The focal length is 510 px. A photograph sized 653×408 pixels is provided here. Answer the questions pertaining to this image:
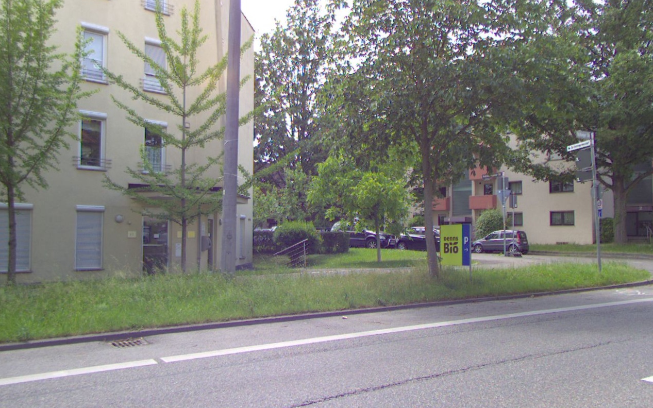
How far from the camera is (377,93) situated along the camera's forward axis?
986 centimetres

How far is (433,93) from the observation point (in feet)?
34.3

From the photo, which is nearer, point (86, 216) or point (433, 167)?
point (433, 167)

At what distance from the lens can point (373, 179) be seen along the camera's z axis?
18.4m

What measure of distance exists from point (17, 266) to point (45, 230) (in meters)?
1.33

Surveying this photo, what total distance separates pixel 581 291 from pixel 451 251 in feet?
9.73

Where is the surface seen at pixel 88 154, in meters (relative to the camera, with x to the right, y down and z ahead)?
(-8.02, -1.60, 16.40)

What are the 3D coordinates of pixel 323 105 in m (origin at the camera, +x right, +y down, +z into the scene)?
(-0.08, -2.34, 12.64)

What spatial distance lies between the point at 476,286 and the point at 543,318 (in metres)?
3.09

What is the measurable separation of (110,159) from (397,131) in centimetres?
1012

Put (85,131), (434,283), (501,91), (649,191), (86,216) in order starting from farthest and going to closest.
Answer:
(649,191)
(85,131)
(86,216)
(434,283)
(501,91)

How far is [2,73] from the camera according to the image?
39.0 ft

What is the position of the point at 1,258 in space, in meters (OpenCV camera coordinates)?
(-9.96, 1.62, 14.63)

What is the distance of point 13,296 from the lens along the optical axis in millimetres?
8194

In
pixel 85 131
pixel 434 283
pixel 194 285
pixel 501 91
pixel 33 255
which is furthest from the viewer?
pixel 85 131

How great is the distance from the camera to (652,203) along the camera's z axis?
4599 cm

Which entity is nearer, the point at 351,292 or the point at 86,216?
the point at 351,292

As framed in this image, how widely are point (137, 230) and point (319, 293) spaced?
9.99 metres

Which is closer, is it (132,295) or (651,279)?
(132,295)

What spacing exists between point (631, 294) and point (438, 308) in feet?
16.6

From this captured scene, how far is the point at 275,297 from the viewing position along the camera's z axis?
9395mm

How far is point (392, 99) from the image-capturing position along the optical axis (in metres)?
12.0

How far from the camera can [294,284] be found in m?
10.1
